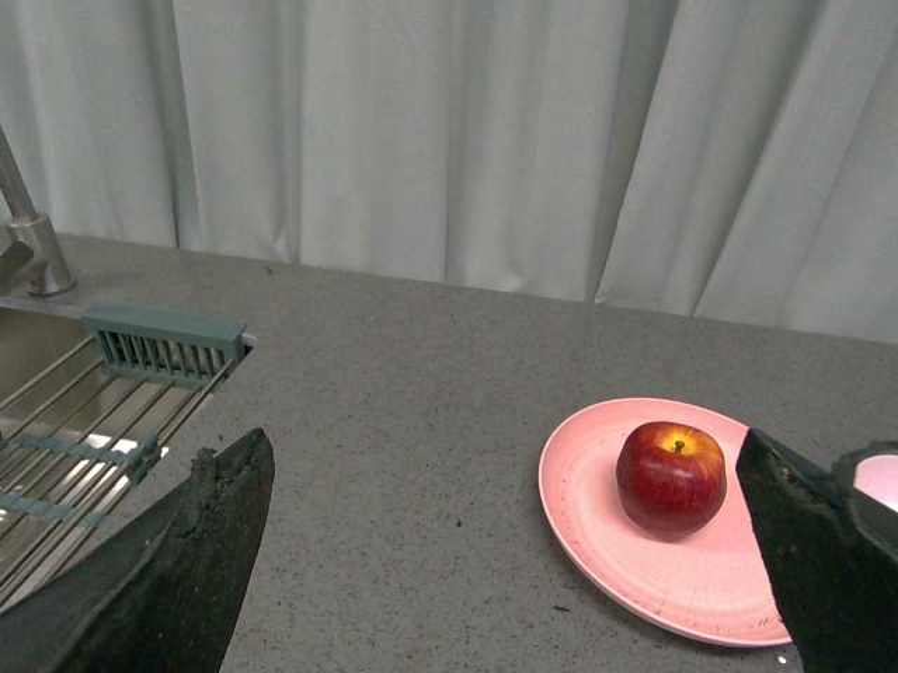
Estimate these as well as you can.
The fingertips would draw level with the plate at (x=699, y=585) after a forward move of 0.175 meters.
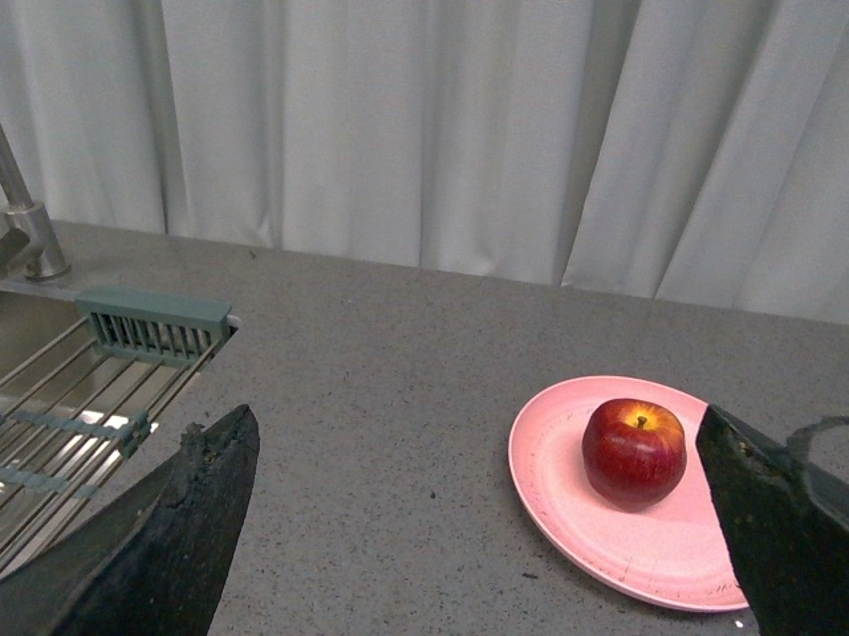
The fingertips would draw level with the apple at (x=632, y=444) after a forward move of 0.212 meters.
